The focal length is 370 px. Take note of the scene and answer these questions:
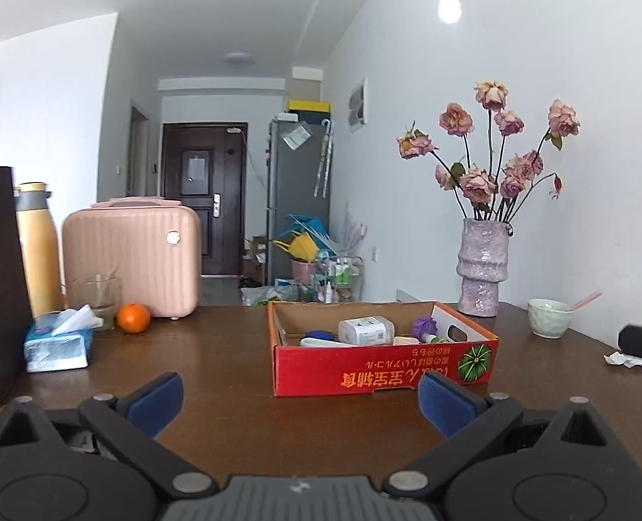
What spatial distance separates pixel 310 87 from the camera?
3744 mm

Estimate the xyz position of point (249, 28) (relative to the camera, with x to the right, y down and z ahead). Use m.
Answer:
(-0.626, -2.171, 2.913)

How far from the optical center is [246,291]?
3.134 m

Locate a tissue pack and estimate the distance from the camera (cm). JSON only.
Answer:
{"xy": [58, 343], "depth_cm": 43.3}

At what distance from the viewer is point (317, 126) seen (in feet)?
10.623

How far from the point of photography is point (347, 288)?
94.16 inches

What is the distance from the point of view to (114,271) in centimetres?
66.5

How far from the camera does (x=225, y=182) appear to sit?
4.791m

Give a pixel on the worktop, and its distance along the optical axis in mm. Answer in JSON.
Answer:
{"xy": [215, 349], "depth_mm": 586}

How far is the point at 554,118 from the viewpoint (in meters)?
0.639

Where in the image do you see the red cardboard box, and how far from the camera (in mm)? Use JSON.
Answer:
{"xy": [383, 366], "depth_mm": 459}

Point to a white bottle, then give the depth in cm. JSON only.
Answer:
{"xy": [364, 330], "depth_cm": 61.1}

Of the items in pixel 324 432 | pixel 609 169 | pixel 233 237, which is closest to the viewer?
pixel 324 432

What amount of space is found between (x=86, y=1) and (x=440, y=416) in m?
3.355

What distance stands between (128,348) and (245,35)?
3.443 meters

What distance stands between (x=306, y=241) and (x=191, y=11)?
2241 millimetres

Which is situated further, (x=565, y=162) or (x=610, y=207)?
(x=565, y=162)

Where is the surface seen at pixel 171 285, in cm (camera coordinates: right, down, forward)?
(-30.0, 4.7, 70.3)

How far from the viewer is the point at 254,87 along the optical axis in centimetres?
437.8

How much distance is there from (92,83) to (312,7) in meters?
1.855

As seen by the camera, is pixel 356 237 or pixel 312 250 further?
pixel 312 250
